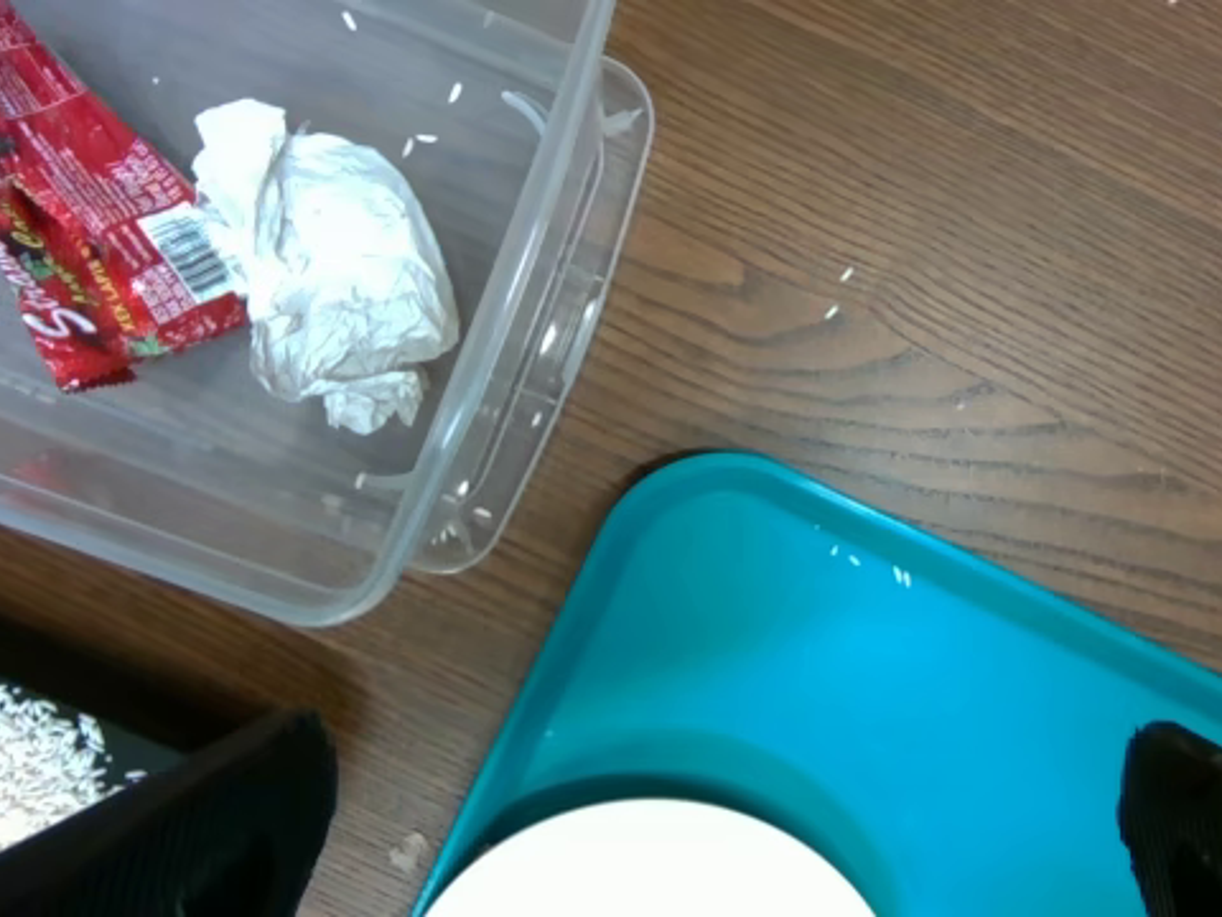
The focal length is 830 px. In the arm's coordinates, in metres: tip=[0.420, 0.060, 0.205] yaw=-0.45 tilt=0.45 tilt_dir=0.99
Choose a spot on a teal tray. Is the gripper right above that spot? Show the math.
Teal tray: at (805, 671)
Where the gripper would land: (692, 546)
Gap right in the image ~ 0.042 m
Gap up in the image ~ -0.046 m
Image right, in the arm's axes = (cos(yaw), sin(yaw)) = (cos(-0.45), sin(-0.45)) = (0.900, -0.435)
Image up, in the arm's axes = (-sin(yaw), cos(yaw)) = (0.435, 0.900)
Move = gap right * image right + gap up * image up = 0.042 * (0.900, -0.435) + (-0.046) * (0.435, 0.900) = (0.018, -0.060) m
Goal = tip + move = (0.420, 0.060) + (0.018, -0.060) = (0.438, 0.000) m
Distance to move = sqrt(0.018**2 + (-0.060)**2) = 0.063 m
Lined up (within 0.02 m)? 0.063 >= 0.02, so no
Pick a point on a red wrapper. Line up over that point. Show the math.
Red wrapper: at (85, 202)
Where the gripper would land: (692, 546)
Gap right in the image ~ -0.180 m
Gap up in the image ~ 0.105 m
Image right, in the arm's axes = (cos(yaw), sin(yaw)) = (cos(-0.45), sin(-0.45)) = (0.900, -0.435)
Image up, in the arm's axes = (-sin(yaw), cos(yaw)) = (0.435, 0.900)
Move = gap right * image right + gap up * image up = -0.180 * (0.900, -0.435) + 0.105 * (0.435, 0.900) = (-0.116, 0.173) m
Goal = tip + move = (0.420, 0.060) + (-0.116, 0.173) = (0.304, 0.233) m
Distance to move = sqrt((-0.116)**2 + 0.173**2) = 0.208 m
Already lined up (within 0.02 m)? 0.208 >= 0.02, so no
